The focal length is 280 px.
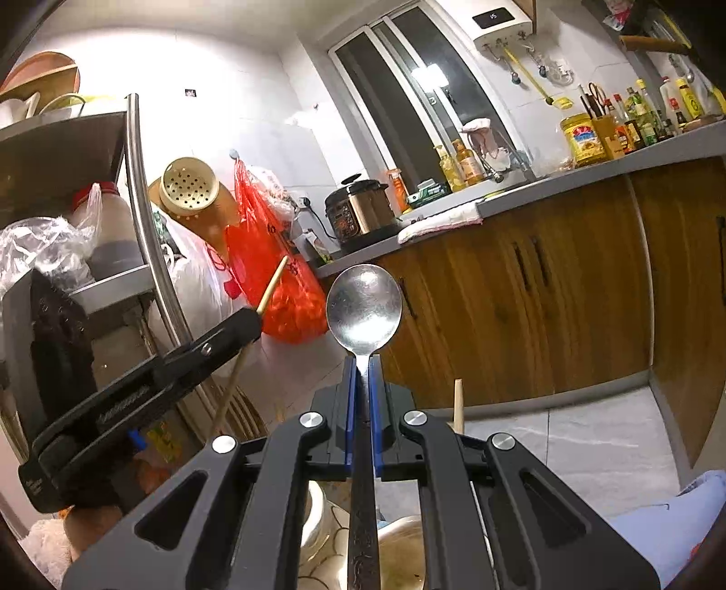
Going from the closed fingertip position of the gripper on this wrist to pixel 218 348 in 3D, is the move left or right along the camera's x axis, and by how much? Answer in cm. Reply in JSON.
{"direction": "left", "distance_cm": 7.4}

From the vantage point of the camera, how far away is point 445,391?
100.3 centimetres

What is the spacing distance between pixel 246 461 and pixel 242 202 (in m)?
0.993

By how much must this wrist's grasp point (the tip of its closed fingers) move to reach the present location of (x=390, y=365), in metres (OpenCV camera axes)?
(0.122, 0.232, 0.963)

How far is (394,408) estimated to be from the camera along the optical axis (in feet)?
0.284

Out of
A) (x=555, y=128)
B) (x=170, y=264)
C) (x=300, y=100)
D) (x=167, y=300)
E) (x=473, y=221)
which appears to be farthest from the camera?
(x=300, y=100)

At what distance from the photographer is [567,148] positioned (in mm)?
830

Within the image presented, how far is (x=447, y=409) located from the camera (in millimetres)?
1027

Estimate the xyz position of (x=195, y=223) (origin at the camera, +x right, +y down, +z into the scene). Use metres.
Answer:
(-0.520, -0.235, 0.753)

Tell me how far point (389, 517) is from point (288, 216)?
1.055 m

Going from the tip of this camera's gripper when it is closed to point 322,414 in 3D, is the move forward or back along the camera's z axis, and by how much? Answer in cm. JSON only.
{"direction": "back", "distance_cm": 4.7}

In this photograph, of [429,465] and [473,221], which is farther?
[473,221]

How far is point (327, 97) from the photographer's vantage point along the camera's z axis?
1.265 m

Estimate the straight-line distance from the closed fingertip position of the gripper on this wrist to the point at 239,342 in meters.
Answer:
0.069

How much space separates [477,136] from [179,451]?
4.606 ft

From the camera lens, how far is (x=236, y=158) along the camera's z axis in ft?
3.068

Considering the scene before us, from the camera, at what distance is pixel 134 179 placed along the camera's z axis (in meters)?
0.328

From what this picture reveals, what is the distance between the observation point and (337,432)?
76 mm

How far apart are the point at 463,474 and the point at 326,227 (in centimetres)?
128.0

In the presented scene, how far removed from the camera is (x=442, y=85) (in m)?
1.198

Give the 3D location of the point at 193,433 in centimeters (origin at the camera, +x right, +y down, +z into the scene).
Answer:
(-44.9, 36.6, 59.3)

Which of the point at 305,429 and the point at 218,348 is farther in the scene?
the point at 218,348

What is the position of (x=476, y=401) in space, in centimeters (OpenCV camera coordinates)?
(44.6, 39.6, 94.7)

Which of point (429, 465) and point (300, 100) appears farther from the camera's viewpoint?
point (300, 100)

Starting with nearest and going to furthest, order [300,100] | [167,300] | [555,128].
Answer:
[167,300]
[555,128]
[300,100]

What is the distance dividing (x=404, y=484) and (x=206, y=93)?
1.779 m

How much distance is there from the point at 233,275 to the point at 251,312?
628 mm
